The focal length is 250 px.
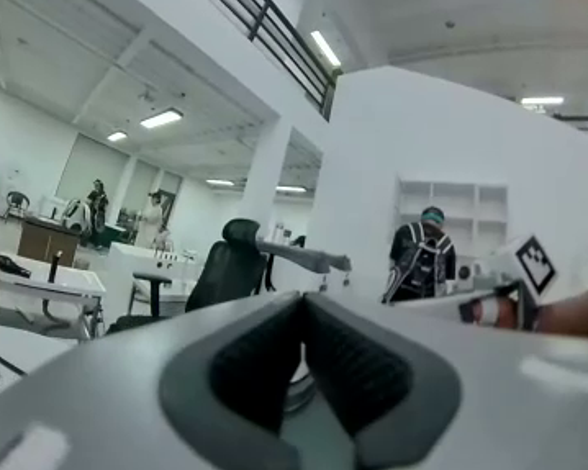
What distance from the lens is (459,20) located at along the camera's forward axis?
316.7cm

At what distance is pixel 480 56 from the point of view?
12.482ft

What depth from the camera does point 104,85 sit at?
257.7 centimetres

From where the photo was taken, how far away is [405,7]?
330.3 cm

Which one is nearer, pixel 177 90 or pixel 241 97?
pixel 241 97

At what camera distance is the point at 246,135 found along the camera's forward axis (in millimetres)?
3506

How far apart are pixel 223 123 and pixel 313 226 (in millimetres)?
2107

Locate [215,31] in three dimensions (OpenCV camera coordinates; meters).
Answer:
(-0.677, -1.627, 1.525)

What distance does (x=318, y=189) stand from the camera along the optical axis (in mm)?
3115

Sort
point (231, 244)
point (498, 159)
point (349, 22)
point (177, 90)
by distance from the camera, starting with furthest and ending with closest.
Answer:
point (349, 22), point (177, 90), point (498, 159), point (231, 244)

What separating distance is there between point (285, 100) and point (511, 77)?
20.271ft

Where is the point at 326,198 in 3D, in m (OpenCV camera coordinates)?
(0.408, -0.438, 3.026)

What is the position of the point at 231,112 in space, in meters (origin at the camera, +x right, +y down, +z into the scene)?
(-0.871, -1.642, 3.013)

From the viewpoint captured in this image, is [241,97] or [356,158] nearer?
[241,97]

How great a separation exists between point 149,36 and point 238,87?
0.938 m

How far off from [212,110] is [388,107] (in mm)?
2441

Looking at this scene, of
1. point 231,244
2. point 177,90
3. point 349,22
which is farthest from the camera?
point 349,22

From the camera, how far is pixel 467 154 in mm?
2158

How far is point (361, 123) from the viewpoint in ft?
9.534

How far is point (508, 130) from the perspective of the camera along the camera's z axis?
1.925 m

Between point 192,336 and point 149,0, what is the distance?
2099 millimetres

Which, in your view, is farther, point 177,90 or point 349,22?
point 349,22

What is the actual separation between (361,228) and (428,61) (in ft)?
16.910
